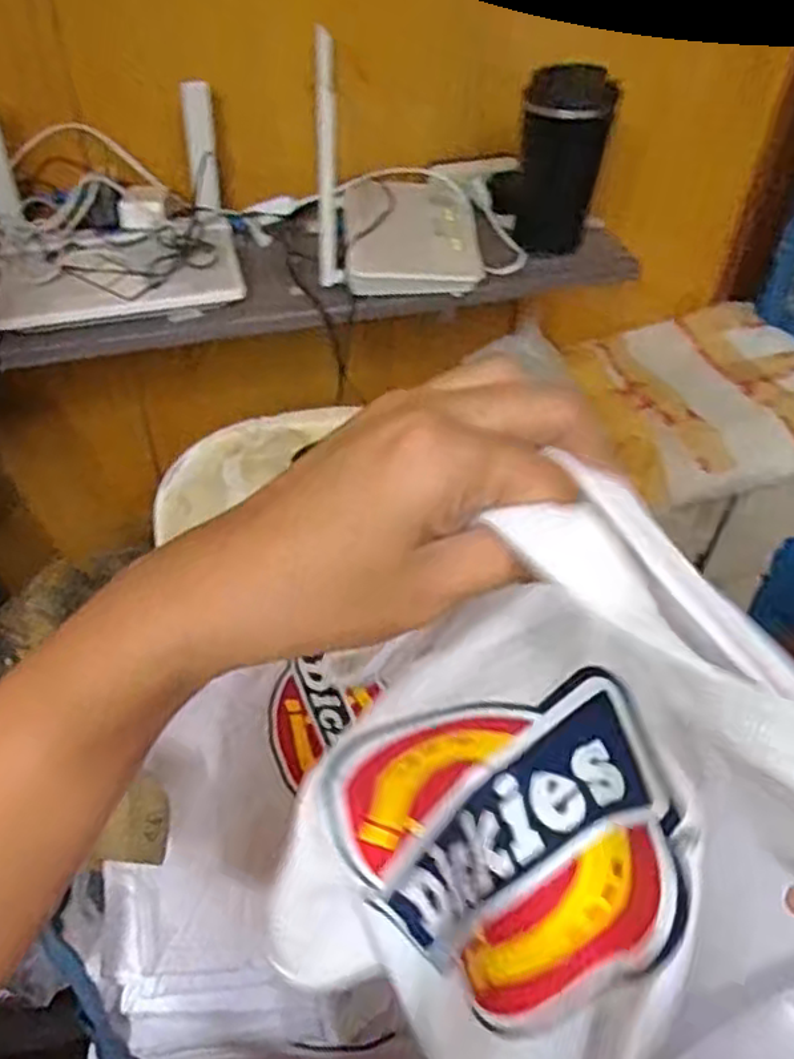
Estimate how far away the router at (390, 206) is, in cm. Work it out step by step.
Edges: (323, 25), (330, 287)
Physical size ≈ 25.7 cm
Apparent size = √((330 - 323)² + (287 - 25)²) = 262 px
Focal length ≈ 800 px
Distance = focal length × physical size / apparent size = 800 × 25.7 / 262 = 78.5 cm
